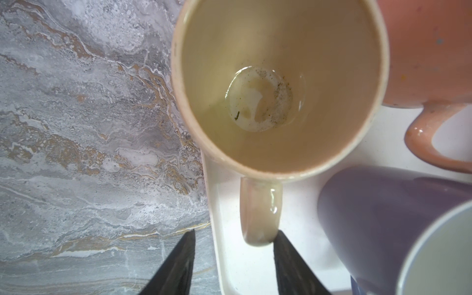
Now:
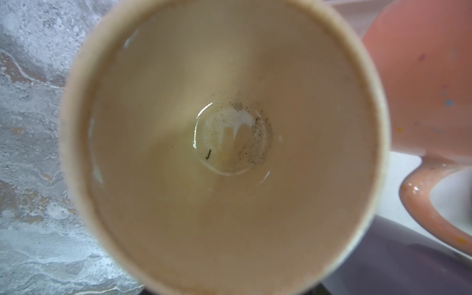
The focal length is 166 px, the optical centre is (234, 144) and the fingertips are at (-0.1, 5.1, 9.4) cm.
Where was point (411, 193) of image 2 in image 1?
[415, 136]
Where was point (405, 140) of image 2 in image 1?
[408, 87]
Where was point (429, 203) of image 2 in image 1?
[431, 143]
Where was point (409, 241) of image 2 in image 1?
[415, 175]
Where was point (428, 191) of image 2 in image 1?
[432, 133]
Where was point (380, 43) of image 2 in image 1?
[389, 6]
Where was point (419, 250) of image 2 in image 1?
[423, 180]
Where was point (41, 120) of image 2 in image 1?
[100, 89]
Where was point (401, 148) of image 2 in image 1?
[405, 99]
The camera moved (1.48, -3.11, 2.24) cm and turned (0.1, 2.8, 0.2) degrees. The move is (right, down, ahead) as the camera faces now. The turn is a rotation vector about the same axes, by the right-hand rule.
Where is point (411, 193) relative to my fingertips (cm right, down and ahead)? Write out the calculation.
Match in image 1: (415, 136)
Lens distortion: small
Corrected for the turn = (415, 136) rotated by (-0.1, -2.8, -0.2) degrees = (398, 136)
Disparity in y = 136 - 193 = -57 px
Pixels from centre = 136 - 144 = -8 px
Depth = (focal length * move down - pixels from centre * move ahead) / disparity = (166 * (-3.11) - (-8) * 2.24) / (-57) = (-516.26 - (-17.92)) / (-57) = -498.34 / (-57) = 8.7 cm
Right of the camera: about 9.4 cm
Down from the camera: about 2.4 cm
From the fingertips = (right, down, depth) - fingertips = (9.4, 2.4, 8.7) - (-0.1, 5.1, 9.4) = (9.5, -2.7, -0.7) cm
Would the fingertips close on that exact spot? no
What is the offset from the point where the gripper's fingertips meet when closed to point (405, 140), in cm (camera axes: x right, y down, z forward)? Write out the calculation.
Match in image 1: (408, 87)
Lens distortion: small, but non-square pixels can throw off triangulation
Depth by eye: about 8.5 cm
Right of the camera = (x - centre x) * depth / focal length = (405 - 234) * 8.5 / 166 = 8.8 cm
Down from the camera = (y - centre y) * depth / focal length = (140 - 144) * 8.5 / 166 = -0.2 cm
From the fingertips = (right, down, depth) - fingertips = (8.8, -0.2, 8.5) - (-0.1, 5.1, 9.4) = (8.9, -5.3, -0.9) cm
Would the fingertips close on that exact spot? no
